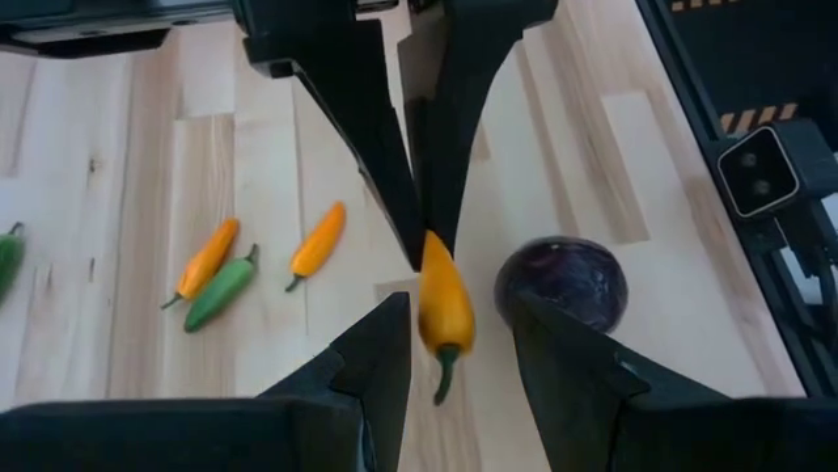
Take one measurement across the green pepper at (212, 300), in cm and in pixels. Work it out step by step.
Real size ≈ 6.2 cm
Edge pixels: (185, 331), (257, 251)
Size in pixels = √((257 - 185)² + (331 - 251)²) = 108 px
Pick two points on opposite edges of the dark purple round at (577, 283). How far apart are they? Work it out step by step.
Real size ≈ 6.3 cm
Edge pixels: (498, 277), (626, 288)
Size in pixels = √((626 - 498)² + (288 - 277)²) = 128 px
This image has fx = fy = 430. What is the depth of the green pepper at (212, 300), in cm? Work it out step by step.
Depth = focal length × real size / size in pixels = 430 × 6.2 / 108 = 24.7 cm
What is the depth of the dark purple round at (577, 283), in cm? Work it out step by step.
Depth = focal length × real size / size in pixels = 430 × 6.3 / 128 = 21.2 cm
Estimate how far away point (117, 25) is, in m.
0.10
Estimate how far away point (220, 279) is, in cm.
25.6
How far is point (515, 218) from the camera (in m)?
0.28
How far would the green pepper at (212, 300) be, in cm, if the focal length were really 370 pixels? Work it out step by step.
Depth = focal length × real size / size in pixels = 370 × 6.2 / 108 = 21.2 cm
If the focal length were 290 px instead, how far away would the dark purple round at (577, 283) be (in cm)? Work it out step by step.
Depth = focal length × real size / size in pixels = 290 × 6.3 / 128 = 14.3 cm
